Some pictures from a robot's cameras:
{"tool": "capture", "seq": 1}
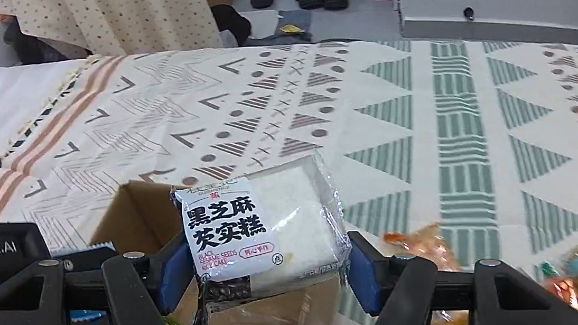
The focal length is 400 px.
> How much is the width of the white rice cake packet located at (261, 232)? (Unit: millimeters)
49 mm
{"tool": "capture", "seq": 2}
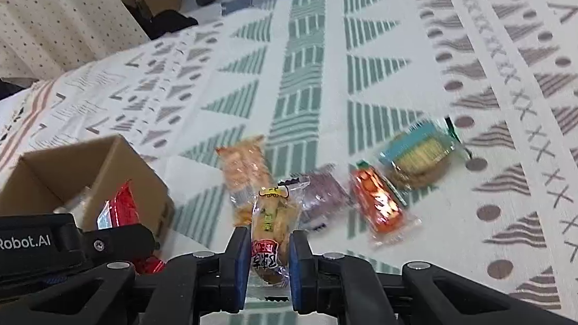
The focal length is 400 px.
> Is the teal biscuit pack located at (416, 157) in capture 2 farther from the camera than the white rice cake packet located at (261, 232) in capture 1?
yes
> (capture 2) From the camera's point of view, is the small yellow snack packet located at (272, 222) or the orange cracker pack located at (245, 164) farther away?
the orange cracker pack
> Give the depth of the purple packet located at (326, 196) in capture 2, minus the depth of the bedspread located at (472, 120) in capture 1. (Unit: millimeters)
-122 mm
